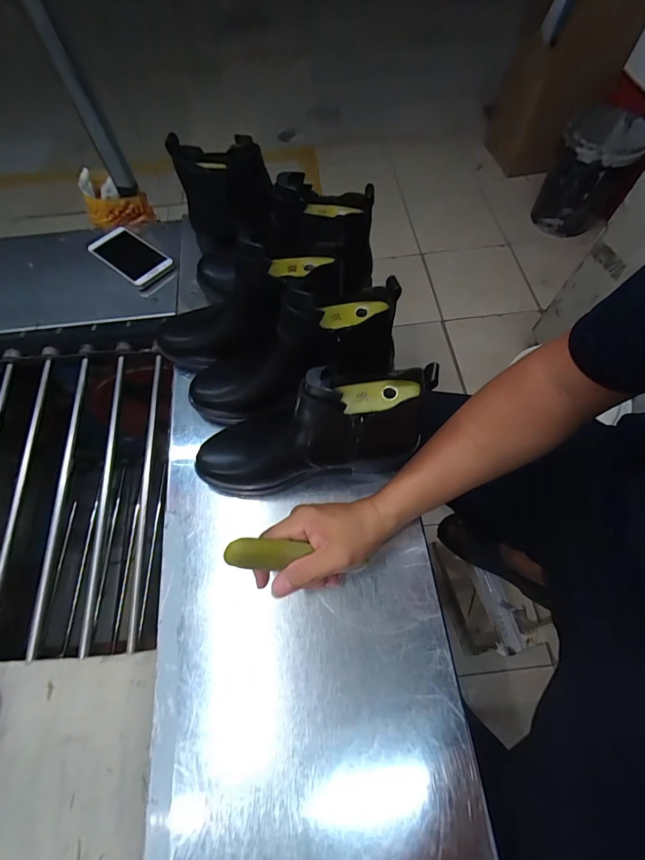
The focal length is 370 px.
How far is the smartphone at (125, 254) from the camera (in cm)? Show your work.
Opposite edges: (101, 236), (161, 278)
True span across the view ≈ 12.4 cm
Span in pixels = √((161 - 101)² + (278 - 236)²) = 73 px
Depth = focal length × true span / span in pixels = 370 × 12.4 / 73 = 62.8 cm
